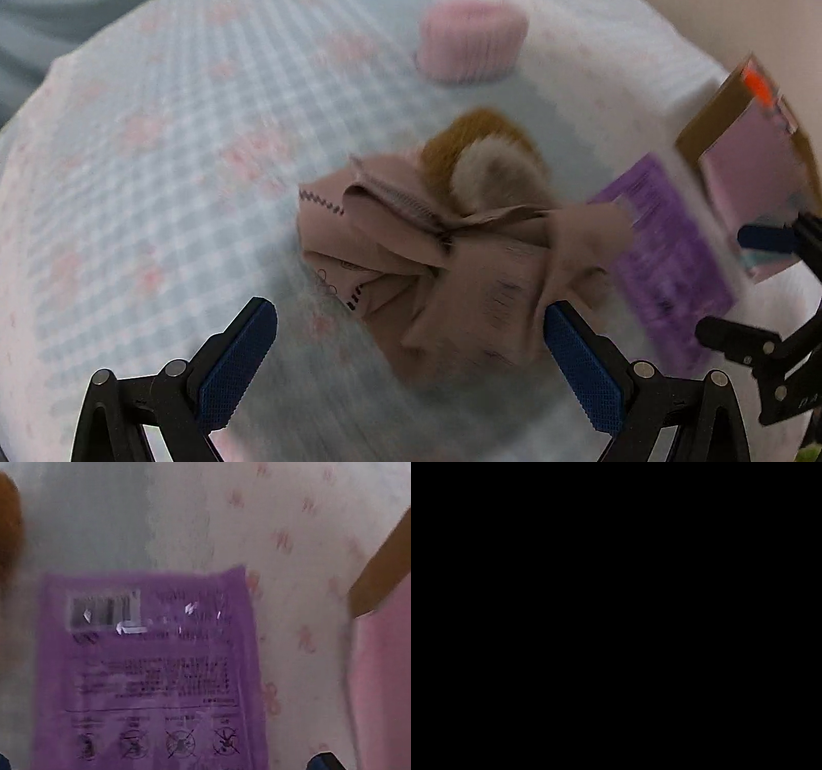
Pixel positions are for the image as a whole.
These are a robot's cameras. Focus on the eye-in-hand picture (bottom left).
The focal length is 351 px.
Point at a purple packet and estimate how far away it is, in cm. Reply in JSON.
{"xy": [149, 717], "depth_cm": 14.9}
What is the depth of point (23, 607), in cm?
16.8
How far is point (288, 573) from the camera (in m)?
0.173
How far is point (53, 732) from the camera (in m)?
0.148
